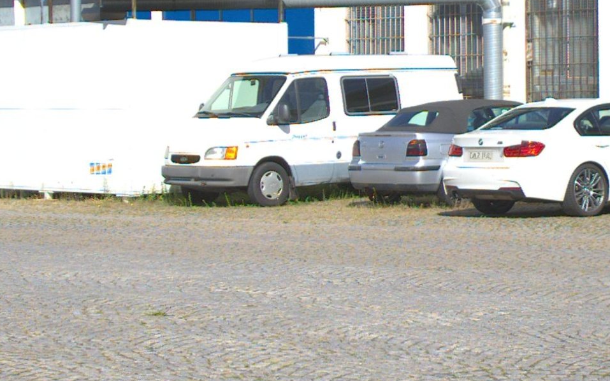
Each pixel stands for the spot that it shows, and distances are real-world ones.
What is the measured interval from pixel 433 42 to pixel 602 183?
12.7 meters

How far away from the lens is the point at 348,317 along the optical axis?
14403 mm

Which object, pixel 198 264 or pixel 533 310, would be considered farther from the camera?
pixel 198 264

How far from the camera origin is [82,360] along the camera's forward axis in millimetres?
12272

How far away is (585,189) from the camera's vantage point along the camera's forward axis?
2616 cm

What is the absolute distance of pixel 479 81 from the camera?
1284 inches

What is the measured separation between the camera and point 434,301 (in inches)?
616

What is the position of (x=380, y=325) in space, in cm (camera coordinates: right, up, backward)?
(48, -86, -1398)

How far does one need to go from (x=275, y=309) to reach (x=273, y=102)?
52.7ft

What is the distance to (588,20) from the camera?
115ft

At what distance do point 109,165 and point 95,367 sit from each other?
2111cm

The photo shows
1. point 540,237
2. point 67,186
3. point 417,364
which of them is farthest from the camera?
point 67,186

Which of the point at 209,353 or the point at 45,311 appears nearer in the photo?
the point at 209,353

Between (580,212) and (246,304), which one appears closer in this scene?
(246,304)

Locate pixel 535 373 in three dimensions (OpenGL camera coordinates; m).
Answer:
(1.26, -1.00, -11.95)

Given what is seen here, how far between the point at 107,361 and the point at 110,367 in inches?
8.2

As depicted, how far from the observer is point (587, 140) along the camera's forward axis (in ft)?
86.1

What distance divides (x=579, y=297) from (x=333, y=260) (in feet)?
11.6

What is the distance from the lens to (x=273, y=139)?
100 feet

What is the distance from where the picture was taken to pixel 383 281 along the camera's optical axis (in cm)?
1708

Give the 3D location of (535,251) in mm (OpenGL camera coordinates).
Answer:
(2137, -563, -20216)

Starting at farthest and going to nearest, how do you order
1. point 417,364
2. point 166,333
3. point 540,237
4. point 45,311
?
1. point 540,237
2. point 45,311
3. point 166,333
4. point 417,364

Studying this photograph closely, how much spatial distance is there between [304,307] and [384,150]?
1438 cm
